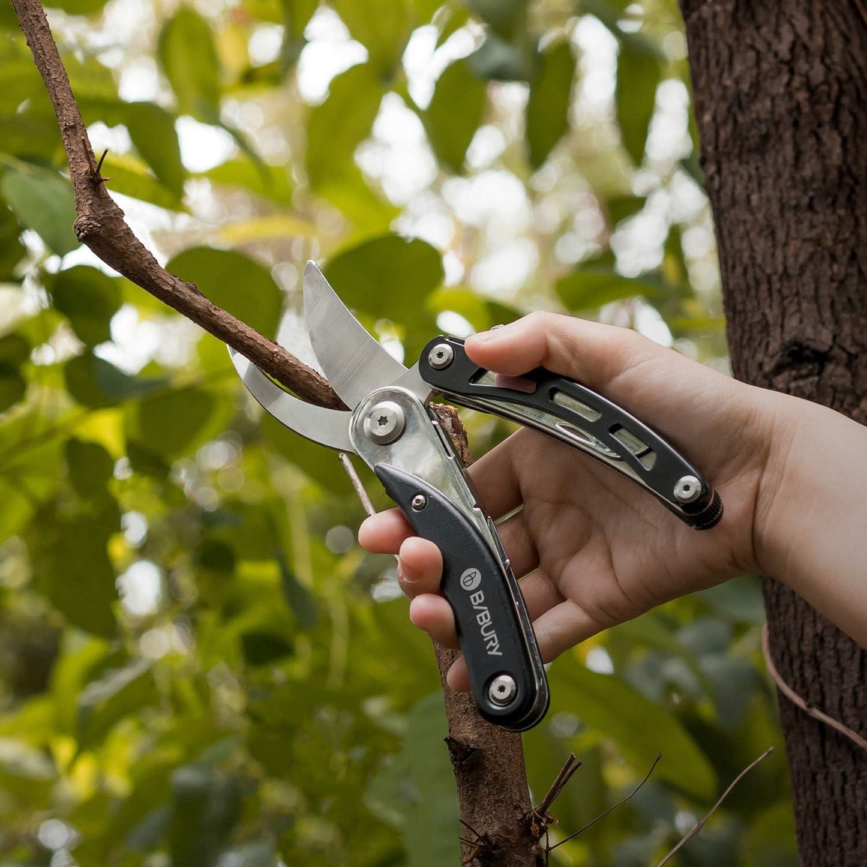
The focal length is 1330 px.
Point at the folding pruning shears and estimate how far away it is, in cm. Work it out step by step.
Pixel: (445, 484)
Edges: (306, 269), (545, 709)
Span in the image = sqrt((545 - 306)^2 + (709 - 269)^2) = 501 px
Real span ≈ 16.5 cm
Distance from the camera = focal length * real span / span in the image = 1330 * 16.5 / 501 = 43.8 cm
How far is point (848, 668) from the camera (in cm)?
50.9
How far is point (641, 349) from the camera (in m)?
0.452
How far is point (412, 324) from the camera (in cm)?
61.9
